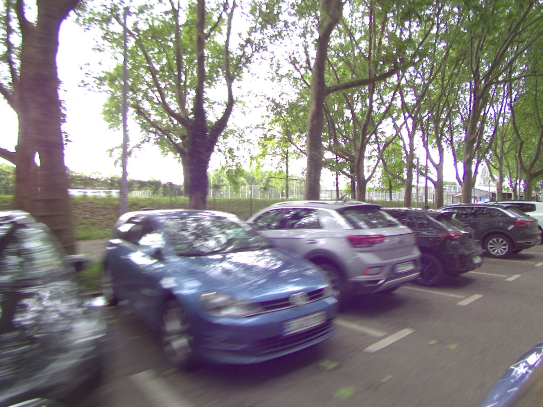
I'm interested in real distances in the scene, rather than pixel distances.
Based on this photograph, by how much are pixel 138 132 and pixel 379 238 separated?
3156 cm

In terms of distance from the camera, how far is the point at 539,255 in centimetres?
1005

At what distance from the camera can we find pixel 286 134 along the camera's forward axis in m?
24.7

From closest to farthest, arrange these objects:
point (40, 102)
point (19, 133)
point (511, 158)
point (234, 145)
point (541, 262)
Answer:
point (40, 102) < point (541, 262) < point (19, 133) < point (234, 145) < point (511, 158)

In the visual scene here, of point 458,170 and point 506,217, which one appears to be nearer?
point 506,217

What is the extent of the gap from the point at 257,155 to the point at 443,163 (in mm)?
18920

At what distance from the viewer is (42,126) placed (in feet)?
18.7

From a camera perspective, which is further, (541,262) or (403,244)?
(541,262)

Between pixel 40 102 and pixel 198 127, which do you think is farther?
pixel 198 127

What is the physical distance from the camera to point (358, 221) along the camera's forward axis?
481 cm

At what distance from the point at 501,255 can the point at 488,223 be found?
0.93 meters

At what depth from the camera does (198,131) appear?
15.7 m

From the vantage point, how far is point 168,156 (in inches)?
1426

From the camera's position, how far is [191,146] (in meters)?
15.6

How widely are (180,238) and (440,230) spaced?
4.79 meters

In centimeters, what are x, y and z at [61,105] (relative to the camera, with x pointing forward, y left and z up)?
(594, 386, 173)

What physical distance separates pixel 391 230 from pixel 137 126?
33.0 metres

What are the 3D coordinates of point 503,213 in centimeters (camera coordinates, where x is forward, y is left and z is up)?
(999, -653, -28)

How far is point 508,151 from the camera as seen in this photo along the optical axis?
175 ft

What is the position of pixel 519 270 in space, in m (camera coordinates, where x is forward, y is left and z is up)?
(7.67, -5.36, -1.40)

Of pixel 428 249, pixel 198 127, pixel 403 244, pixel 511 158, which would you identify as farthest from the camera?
pixel 511 158

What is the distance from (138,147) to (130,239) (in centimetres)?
3048

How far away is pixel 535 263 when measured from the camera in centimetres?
876
